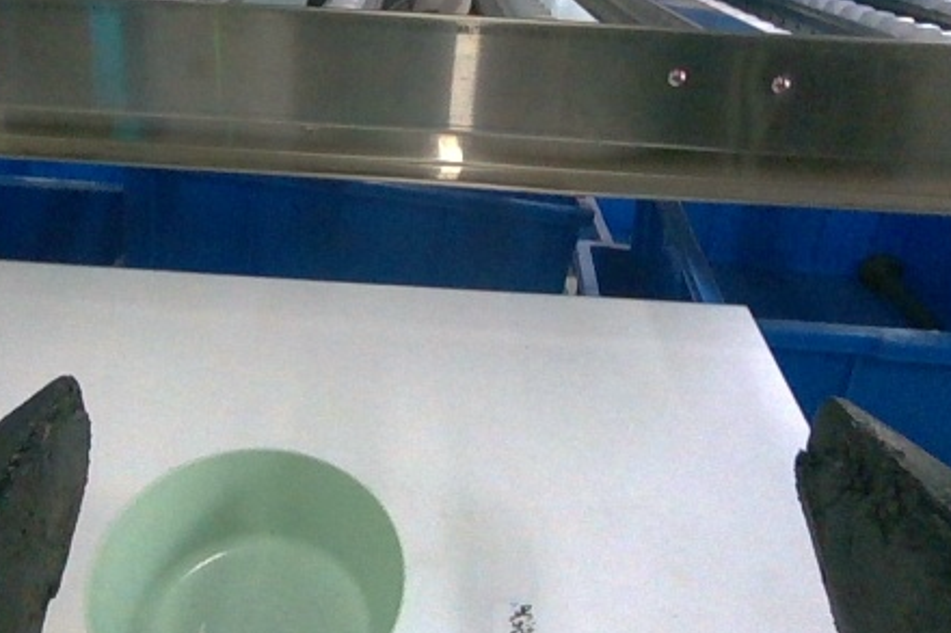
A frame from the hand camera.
left/right shift for the small printed code tag at (513, 618)	Right: 49 mm.
the green bowl at (249, 582) target offset from fingertips	Left: 62 mm, then down: 248 mm, then forward: 162 mm.
tool-frame up/down offset to the small printed code tag at (513, 618)	Down: 257 mm.
TCP approach offset of the small printed code tag at (513, 618)	153 mm.
